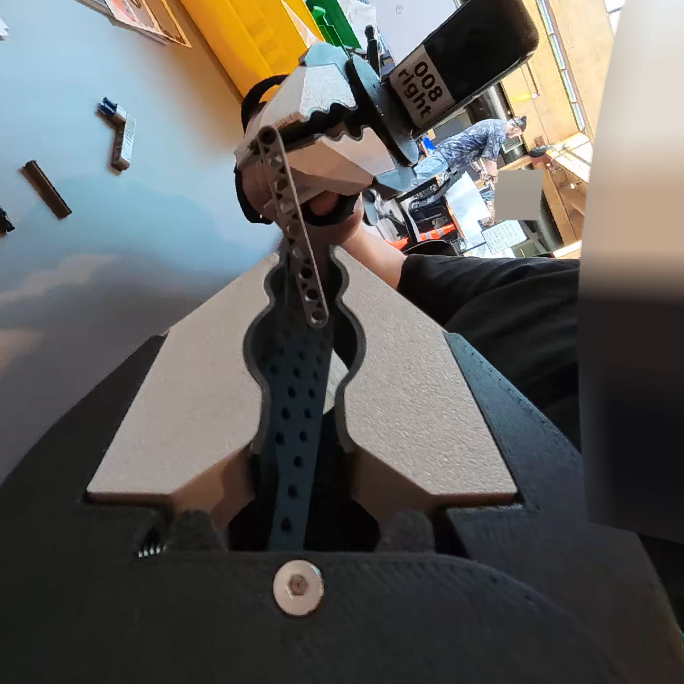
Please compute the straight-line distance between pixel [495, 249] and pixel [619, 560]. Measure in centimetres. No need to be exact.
About 430 cm
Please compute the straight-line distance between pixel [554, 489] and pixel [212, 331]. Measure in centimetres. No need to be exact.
About 7 cm
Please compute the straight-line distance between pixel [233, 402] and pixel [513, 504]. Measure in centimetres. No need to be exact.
About 5 cm
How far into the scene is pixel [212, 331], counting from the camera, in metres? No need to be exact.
About 0.09 m
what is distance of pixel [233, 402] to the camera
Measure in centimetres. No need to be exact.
About 8 cm
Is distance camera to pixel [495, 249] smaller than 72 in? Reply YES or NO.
NO
